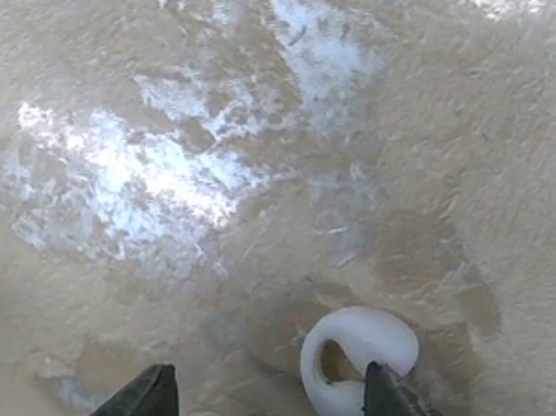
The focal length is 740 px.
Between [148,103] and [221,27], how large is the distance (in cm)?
2.3

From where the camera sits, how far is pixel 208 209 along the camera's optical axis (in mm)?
164

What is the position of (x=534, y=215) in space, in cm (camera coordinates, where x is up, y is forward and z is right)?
(-0.2, 14.6, 5.1)

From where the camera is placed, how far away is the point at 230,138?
160 mm

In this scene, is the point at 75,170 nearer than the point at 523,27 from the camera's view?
No

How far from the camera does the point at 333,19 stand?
15.0 centimetres

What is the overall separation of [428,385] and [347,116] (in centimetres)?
6.0

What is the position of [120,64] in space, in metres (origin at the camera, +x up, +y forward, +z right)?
(0.031, 0.164, -0.034)

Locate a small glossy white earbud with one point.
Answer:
(359, 360)

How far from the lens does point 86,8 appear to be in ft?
0.54

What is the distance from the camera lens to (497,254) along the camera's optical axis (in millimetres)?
149

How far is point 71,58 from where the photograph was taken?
16.6 centimetres

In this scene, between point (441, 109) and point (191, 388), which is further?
point (191, 388)

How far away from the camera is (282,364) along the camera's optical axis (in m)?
0.17

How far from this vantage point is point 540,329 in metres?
0.15

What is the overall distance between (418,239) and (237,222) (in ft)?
0.13

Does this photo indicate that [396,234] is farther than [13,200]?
No

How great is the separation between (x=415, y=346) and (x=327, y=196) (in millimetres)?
37
